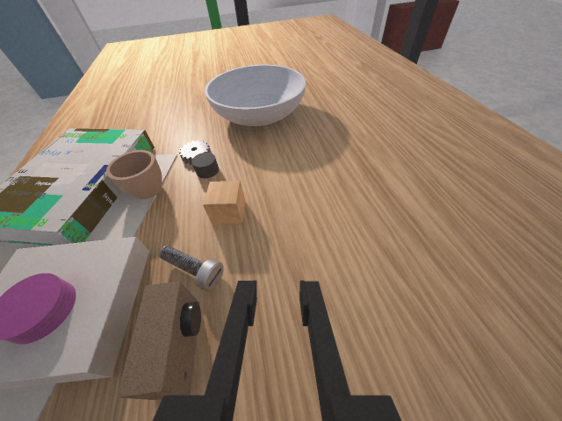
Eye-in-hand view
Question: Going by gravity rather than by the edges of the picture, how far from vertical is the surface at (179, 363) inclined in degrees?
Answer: 0

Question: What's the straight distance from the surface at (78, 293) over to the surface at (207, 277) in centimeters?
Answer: 11

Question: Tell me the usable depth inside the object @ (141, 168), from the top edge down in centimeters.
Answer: 4

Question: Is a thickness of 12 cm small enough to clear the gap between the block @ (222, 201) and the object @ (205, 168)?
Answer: No

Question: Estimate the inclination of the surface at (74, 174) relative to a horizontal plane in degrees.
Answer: 0

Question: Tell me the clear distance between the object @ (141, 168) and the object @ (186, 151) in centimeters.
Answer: 4

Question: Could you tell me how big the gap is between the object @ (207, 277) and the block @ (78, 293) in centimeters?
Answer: 2

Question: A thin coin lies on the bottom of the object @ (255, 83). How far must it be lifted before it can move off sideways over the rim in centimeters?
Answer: 6

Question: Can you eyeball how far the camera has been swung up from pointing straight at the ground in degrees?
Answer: 40

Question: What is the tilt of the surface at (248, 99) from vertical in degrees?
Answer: 58

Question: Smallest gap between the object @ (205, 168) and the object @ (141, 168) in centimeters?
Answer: 4

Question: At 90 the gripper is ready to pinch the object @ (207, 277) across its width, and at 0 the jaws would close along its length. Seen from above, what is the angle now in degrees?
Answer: 27

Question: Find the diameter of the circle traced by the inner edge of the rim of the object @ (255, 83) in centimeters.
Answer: 17

